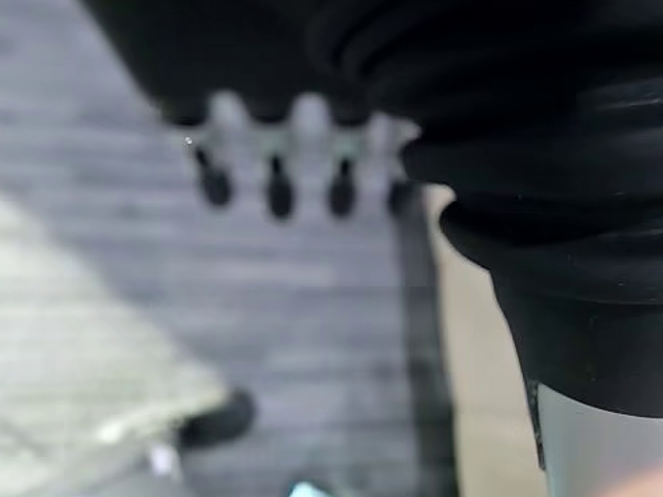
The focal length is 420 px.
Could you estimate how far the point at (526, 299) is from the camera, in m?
Roughly 0.098 meters from the viewpoint.

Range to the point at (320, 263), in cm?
Approximately 67.3 centimeters.

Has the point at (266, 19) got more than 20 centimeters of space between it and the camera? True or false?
False

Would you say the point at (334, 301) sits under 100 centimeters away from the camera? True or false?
True

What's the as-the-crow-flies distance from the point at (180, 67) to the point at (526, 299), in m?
Approximately 0.091 meters.

